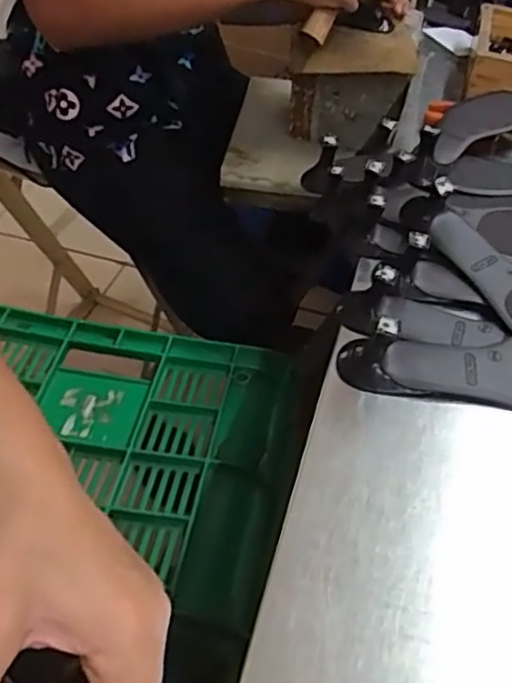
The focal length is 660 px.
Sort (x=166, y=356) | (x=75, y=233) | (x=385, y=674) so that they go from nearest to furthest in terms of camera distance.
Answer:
(x=385, y=674), (x=166, y=356), (x=75, y=233)

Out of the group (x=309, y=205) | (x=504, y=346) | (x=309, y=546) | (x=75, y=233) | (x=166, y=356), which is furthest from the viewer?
(x=75, y=233)

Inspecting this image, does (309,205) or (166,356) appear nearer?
(166,356)

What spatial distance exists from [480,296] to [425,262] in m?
0.054

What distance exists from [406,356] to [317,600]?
0.590ft

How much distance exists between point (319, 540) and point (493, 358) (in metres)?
0.183

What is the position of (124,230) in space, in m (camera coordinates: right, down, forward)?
(-0.185, -0.159, 0.949)

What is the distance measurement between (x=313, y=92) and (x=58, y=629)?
748 millimetres

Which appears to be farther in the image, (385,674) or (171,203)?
(171,203)

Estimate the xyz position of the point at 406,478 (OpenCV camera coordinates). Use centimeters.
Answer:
(9.1, 8.2, 39.5)

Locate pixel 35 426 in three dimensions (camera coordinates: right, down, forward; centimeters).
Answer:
(-9.4, 3.6, 29.9)

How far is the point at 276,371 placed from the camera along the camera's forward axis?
739 millimetres

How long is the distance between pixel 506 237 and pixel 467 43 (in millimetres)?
501

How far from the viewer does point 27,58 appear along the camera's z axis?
2.852 feet

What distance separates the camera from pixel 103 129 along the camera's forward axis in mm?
874

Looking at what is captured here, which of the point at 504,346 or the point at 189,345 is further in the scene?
the point at 189,345

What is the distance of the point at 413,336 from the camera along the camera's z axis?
469 mm

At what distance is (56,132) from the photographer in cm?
88.4

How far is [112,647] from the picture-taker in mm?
247

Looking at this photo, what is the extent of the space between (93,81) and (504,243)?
0.585 m

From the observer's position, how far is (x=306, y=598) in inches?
13.71

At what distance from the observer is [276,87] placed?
101.5 cm

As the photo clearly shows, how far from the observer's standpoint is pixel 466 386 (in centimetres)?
44.0
